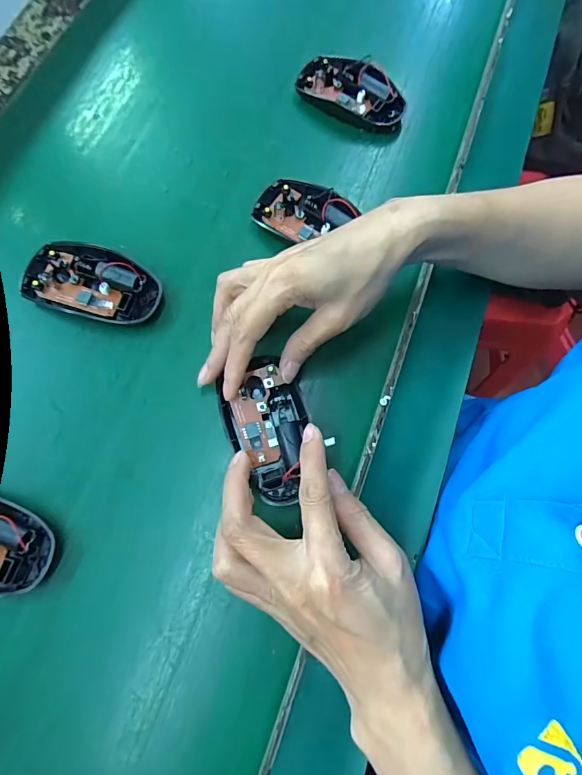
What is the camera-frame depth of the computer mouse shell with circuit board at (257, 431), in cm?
29.3
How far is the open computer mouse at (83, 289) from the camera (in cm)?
33.1
